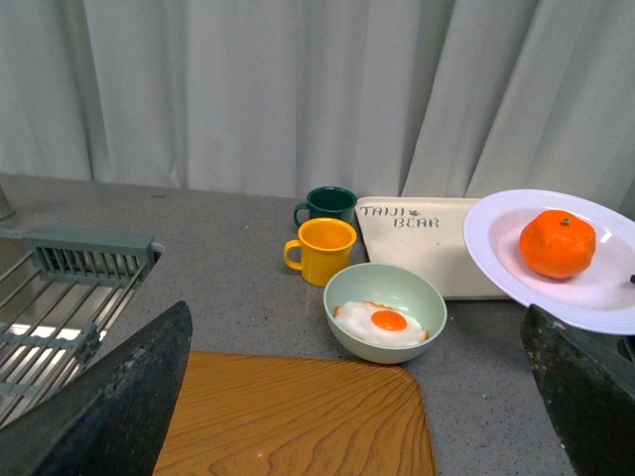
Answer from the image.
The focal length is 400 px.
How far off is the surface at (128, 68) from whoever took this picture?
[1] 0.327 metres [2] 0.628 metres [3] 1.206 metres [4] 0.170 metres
[2]
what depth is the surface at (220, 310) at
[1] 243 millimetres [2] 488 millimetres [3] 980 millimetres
[2]
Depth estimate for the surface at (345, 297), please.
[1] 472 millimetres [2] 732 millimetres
[1]
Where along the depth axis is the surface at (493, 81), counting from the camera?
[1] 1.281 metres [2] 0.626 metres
[2]
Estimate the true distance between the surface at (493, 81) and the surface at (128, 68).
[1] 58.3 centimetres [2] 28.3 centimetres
[1]
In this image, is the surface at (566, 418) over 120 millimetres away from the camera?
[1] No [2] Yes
[1]
